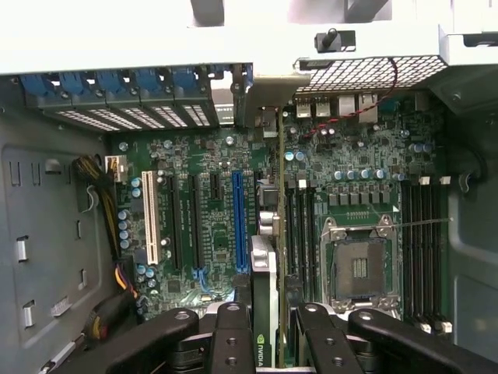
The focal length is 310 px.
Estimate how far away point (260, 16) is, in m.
0.302
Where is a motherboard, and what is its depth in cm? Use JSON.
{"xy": [350, 187], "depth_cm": 29.5}
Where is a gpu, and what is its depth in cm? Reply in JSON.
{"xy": [265, 300], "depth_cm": 13.1}
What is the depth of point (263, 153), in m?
0.291
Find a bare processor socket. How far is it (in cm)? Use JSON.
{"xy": [359, 264], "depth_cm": 29.8}
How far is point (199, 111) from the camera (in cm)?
21.8
